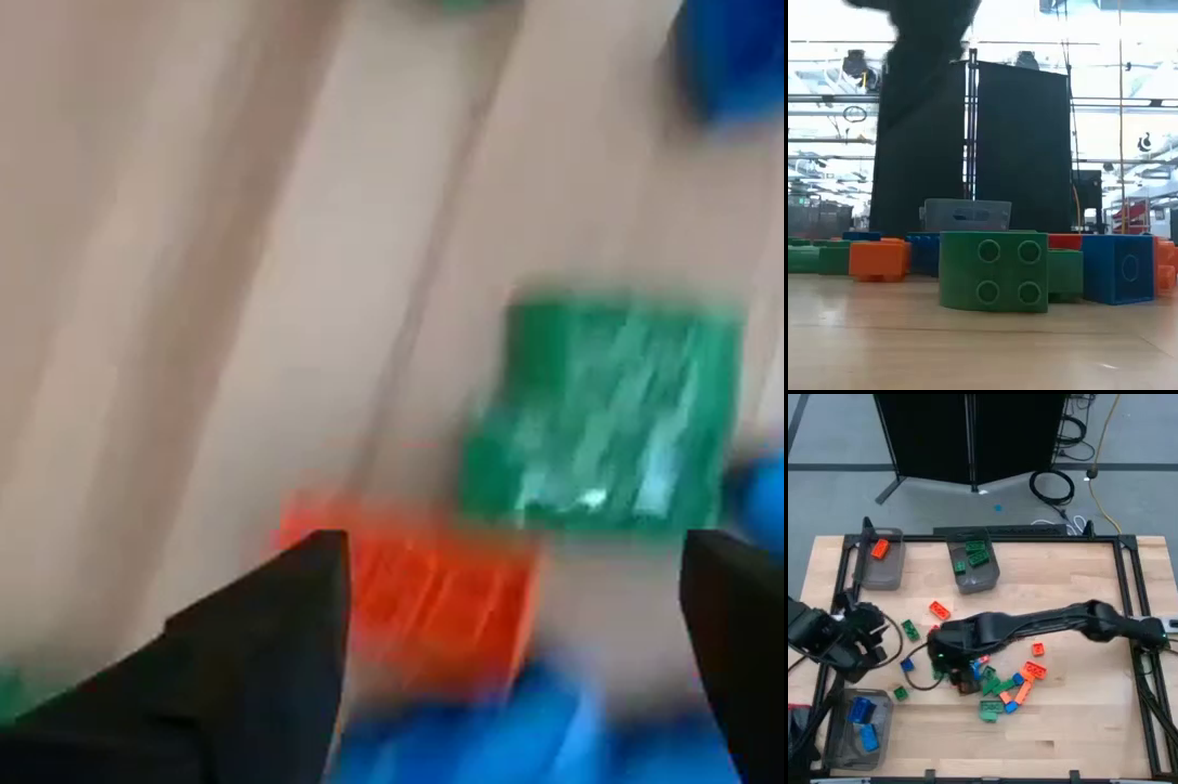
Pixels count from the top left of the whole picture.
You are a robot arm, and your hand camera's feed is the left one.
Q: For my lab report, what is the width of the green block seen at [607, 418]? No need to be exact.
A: 2 inches
